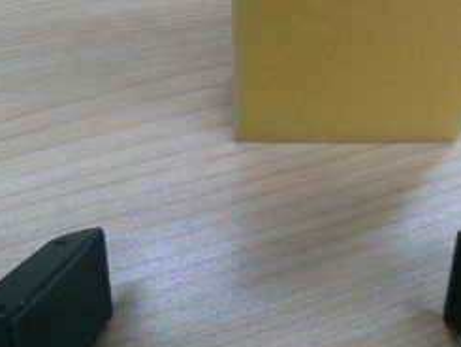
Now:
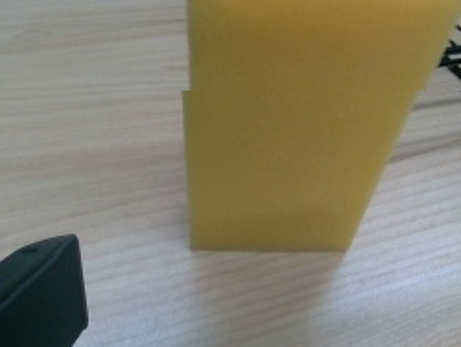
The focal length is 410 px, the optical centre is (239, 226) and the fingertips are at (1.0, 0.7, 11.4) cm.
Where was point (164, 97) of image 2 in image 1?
out of view
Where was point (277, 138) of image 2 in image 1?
out of view
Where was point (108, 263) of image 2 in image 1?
[123, 160]
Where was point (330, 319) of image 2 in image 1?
[439, 233]
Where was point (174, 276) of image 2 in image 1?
[213, 177]
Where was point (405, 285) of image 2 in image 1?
out of view
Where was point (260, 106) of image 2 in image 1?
out of view
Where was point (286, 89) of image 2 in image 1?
out of view
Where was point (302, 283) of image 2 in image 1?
[394, 186]
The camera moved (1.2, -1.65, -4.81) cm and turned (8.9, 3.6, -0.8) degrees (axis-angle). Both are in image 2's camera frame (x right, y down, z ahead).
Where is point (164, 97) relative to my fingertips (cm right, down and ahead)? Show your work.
Match in image 1: out of view, so can't triangulate
Depth ~ 23.9 cm
Right of the camera = (x - centre x) * depth / focal length = (164 - 239) * 23.9 / 410 = -4.4 cm
Down from the camera = (y - centre y) * depth / focal length = (97 - 226) * 23.9 / 410 = -7.5 cm
Offset = (right, down, depth) - fingertips = (-4.4, -7.5, 23.9) - (1.0, 0.7, 11.4) = (-5.4, -8.2, 12.5) cm
Between the fingers? no
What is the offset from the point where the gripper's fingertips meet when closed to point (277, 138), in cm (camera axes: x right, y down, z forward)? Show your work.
Match in image 1: out of view, so can't triangulate
Depth ~ 13.1 cm
Right of the camera = (x - centre x) * depth / focal length = (277 - 239) * 13.1 / 410 = 1.2 cm
Down from the camera = (y - centre y) * depth / focal length = (138 - 226) * 13.1 / 410 = -2.8 cm
Offset = (right, down, depth) - fingertips = (1.2, -2.8, 13.1) - (1.0, 0.7, 11.4) = (0.2, -3.5, 1.7) cm
Between the fingers? no
